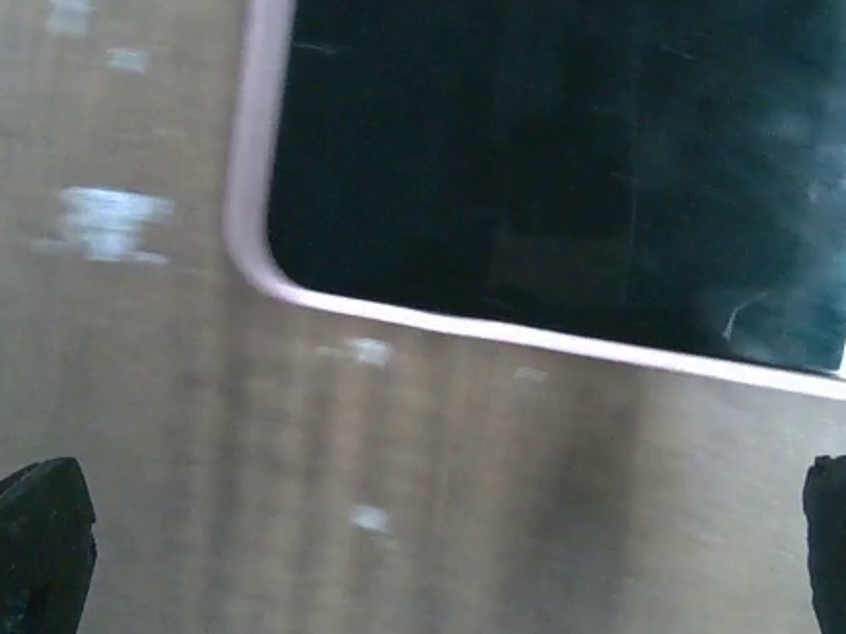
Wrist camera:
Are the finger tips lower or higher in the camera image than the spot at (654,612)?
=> higher
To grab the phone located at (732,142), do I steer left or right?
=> right
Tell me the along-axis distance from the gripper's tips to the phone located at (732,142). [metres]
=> 0.053 metres
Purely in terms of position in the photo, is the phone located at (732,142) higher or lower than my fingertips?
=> higher
